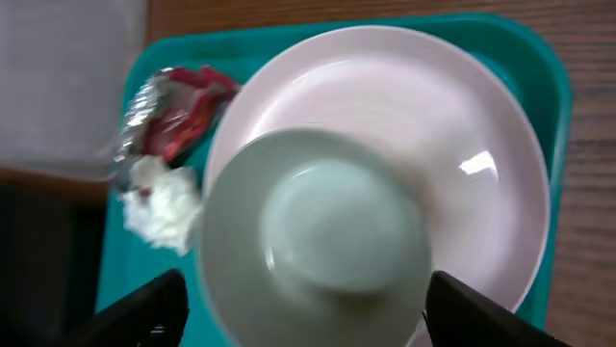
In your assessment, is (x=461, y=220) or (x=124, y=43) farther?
(x=124, y=43)

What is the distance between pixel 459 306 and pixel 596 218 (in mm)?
120

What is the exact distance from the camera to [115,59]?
291mm

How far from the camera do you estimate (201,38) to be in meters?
0.232

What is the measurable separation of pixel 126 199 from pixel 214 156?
3.44 inches

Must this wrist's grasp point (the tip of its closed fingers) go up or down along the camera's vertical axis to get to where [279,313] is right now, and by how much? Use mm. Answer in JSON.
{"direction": "down", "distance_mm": 48}

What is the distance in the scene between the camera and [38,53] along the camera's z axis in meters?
0.351

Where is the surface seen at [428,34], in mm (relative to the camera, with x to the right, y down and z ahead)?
(67, -74, 167)

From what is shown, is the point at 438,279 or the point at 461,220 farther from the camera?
the point at 461,220

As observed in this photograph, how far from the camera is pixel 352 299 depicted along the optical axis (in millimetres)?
178

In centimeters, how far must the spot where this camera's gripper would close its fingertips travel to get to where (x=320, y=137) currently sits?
8.9

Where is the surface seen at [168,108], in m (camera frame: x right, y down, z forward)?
(-0.087, -0.041, 0.200)

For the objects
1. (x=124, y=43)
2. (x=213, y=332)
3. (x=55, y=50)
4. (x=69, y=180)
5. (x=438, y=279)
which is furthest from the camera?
(x=55, y=50)

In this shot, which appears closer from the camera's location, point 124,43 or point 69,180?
point 124,43

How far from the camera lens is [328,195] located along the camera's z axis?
18.9cm

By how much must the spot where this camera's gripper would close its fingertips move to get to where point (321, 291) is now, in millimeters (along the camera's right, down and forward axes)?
(10, 37, 93)

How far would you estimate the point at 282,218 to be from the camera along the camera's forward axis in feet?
0.657

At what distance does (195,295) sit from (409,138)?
192 millimetres

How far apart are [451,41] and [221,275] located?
0.584 feet

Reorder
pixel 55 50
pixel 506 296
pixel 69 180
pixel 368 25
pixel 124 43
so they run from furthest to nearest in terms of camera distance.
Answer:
1. pixel 55 50
2. pixel 69 180
3. pixel 124 43
4. pixel 368 25
5. pixel 506 296

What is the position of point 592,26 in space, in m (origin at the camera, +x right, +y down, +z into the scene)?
(0.137, -0.070, 0.148)

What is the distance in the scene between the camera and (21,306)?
1.118 feet

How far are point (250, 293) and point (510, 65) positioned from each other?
0.185 meters

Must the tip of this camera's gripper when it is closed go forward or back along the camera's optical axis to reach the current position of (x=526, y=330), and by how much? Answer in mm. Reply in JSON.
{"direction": "back", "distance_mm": 35}

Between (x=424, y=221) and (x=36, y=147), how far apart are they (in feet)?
1.330

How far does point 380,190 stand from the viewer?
174 mm

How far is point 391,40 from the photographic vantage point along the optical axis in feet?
0.533
